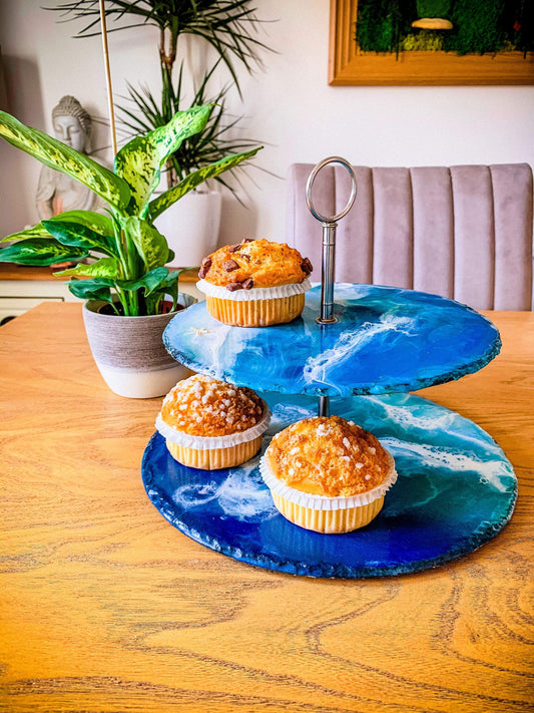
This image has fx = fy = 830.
Before I do anything, I need to know how wide the muffin seen at (328,474) is. A rough figure will do.
8 cm
how long is the thing, the bottom tier resin plate seen at (410,516)
A rough figure will do.
26 cm
longest dimension the top tier resin plate seen at (344,346)
A rough figure will do.
23 cm
